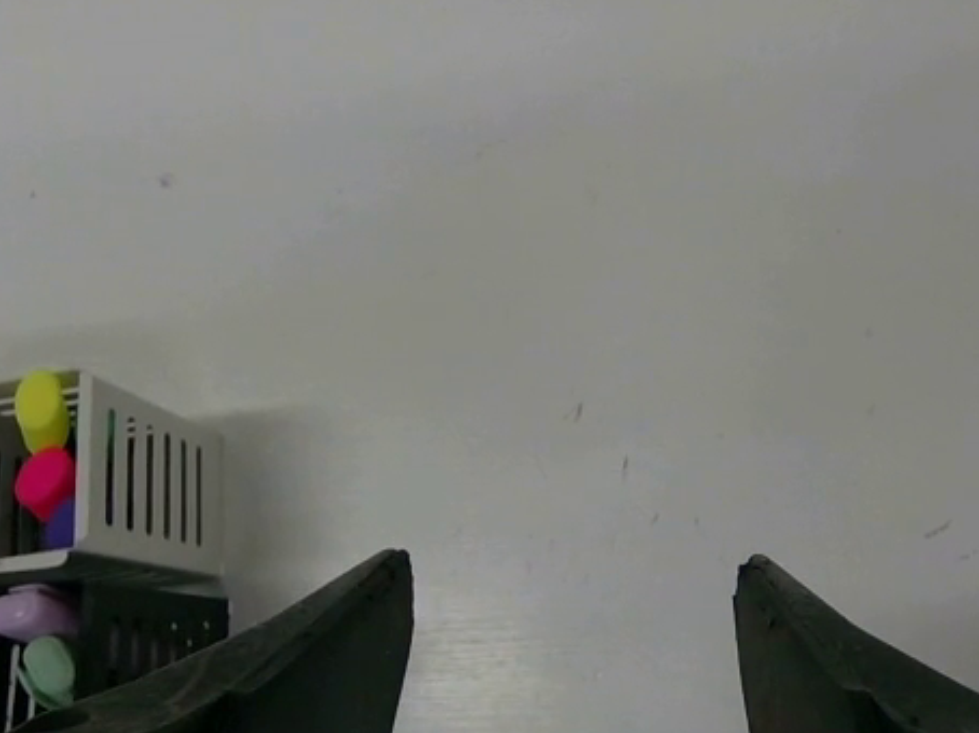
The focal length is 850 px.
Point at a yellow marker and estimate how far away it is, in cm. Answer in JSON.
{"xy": [39, 406], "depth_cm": 33.1}
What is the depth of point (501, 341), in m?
0.436
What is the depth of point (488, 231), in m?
0.451
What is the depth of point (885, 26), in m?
0.455
